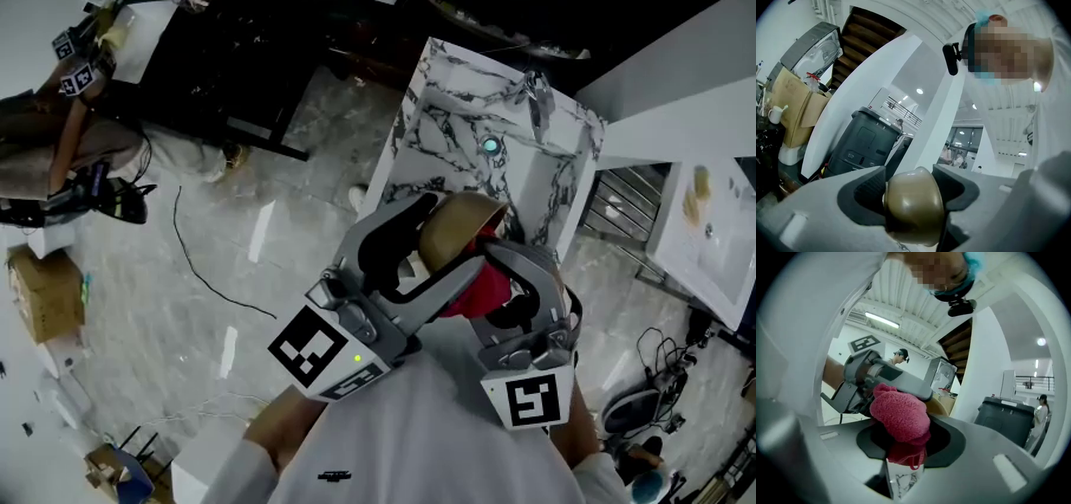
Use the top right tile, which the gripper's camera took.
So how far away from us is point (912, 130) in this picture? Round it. 5.6 meters
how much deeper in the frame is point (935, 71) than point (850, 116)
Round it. 2.8 meters
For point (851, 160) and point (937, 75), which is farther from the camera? Point (937, 75)
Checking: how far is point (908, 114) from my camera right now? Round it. 5.7 meters
